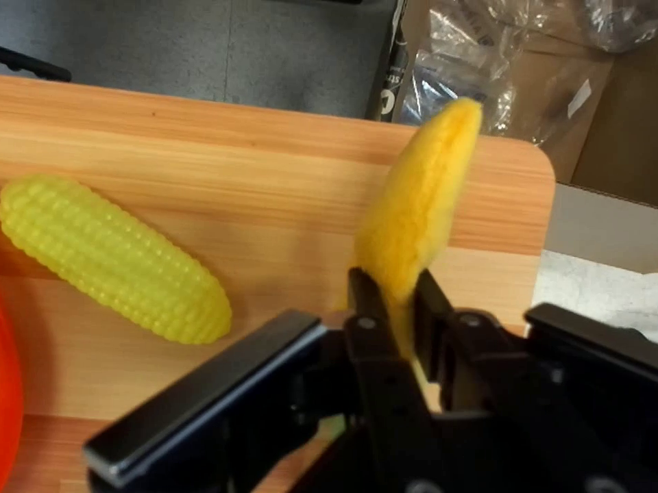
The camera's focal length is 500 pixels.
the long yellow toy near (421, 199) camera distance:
160 millimetres
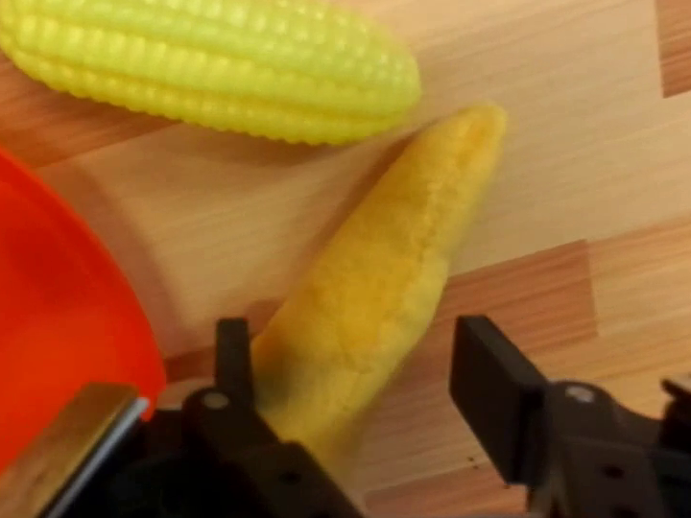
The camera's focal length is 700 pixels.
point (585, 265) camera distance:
196 millimetres
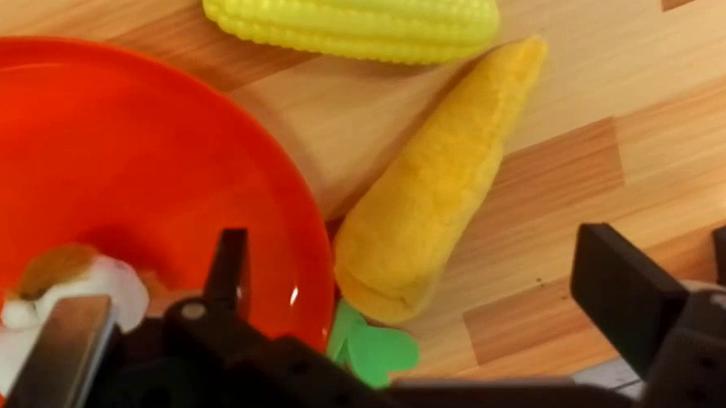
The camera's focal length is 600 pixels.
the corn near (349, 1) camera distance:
167 millimetres
